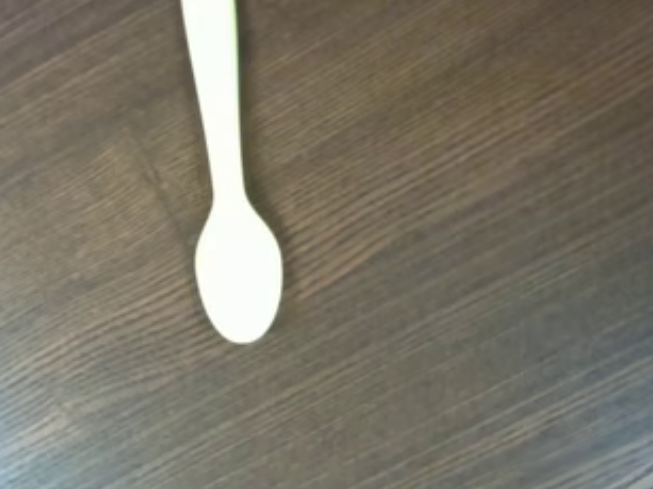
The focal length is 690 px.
> Guess how far the spot at 460,147 is from the lens.
It's about 286 millimeters away.
> If you measured straight from the cream spoon @ 237,277 to the spot at 460,147 with a ruler, what would you get?
104 millimeters
> Can you tell how far the cream spoon @ 237,277 is from the camera?
That's 265 millimeters.
> Any idea how far the spot at 105,143 is from the spot at 434,394?
approx 169 millimeters
> Estimate how far from the lens the spot at 143,487 is.
It's 260 millimeters away.
> Determine whether the spot at 434,394 is positioned at a distance of less than 700 millimeters from the camera.
Yes
